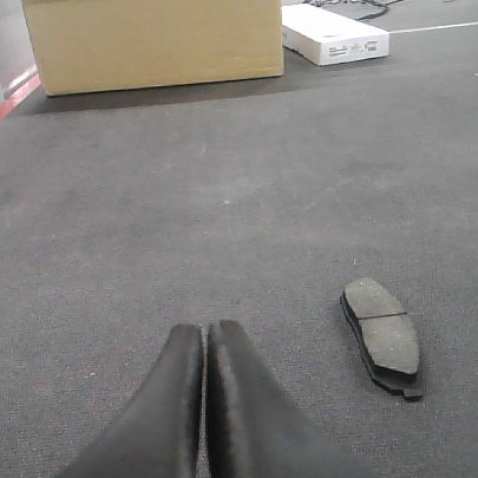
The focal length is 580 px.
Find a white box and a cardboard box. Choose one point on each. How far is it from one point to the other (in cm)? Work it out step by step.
White box: at (327, 38), depth ≈ 112.5 cm
Cardboard box: at (115, 24), depth ≈ 104.3 cm
Offset across the image ≈ 39.7 cm
Depth offset = 112.5 - 104.3 = 8.2 cm
Total distance = √(offset across the image² + depth offset²) = √(39.7² + 8.2²) = 40.5 cm
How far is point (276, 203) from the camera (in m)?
0.576
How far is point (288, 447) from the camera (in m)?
0.074
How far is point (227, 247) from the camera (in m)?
0.505
